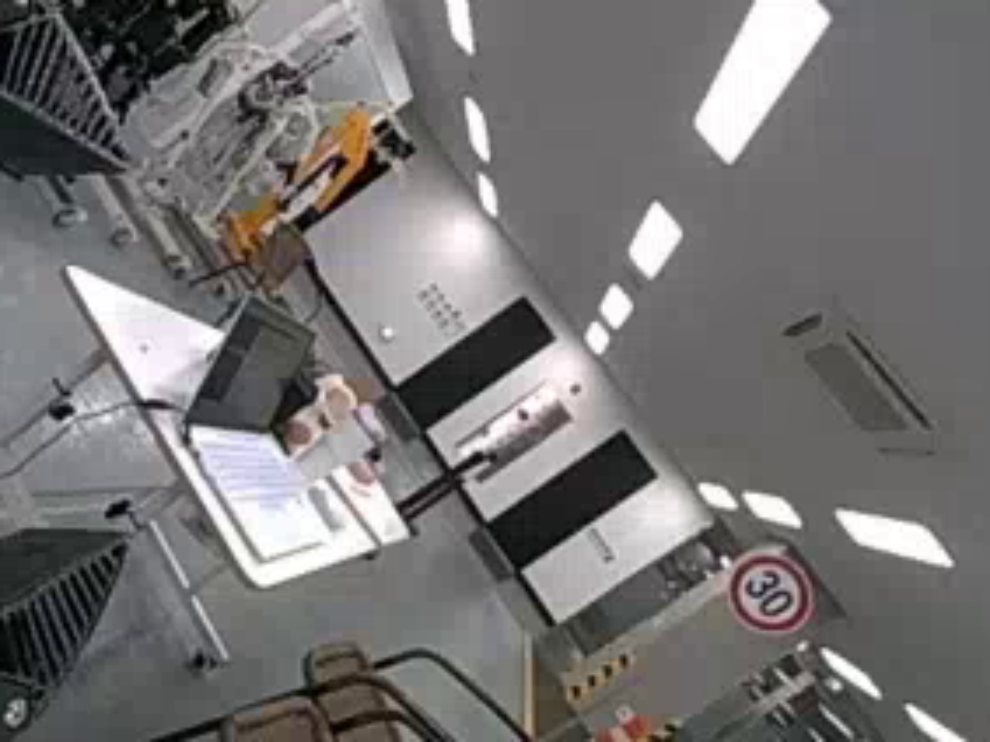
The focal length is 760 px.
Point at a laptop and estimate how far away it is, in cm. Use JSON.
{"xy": [260, 481], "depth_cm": 130.8}
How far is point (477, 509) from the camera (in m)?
9.322
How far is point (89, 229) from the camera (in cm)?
376.4
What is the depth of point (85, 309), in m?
1.186
